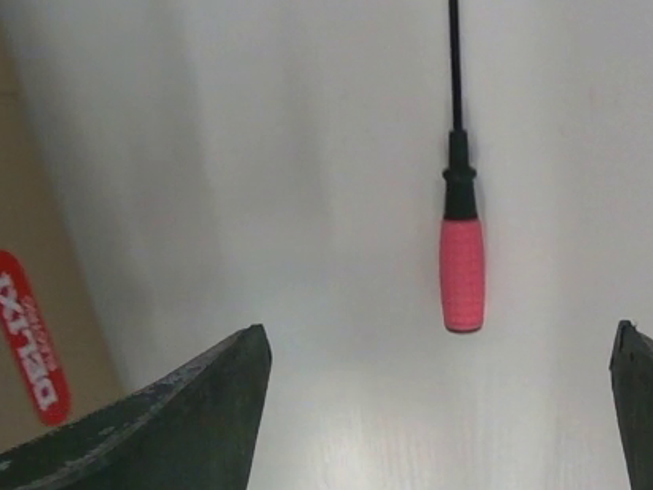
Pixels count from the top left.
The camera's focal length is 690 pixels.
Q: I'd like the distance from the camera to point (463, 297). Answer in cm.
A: 31.7
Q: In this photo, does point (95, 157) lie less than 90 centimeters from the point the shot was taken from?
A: yes
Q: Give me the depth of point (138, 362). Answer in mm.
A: 380
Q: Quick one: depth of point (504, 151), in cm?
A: 31.8
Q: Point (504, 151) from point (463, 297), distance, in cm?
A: 7.2
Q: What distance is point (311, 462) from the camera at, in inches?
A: 14.9
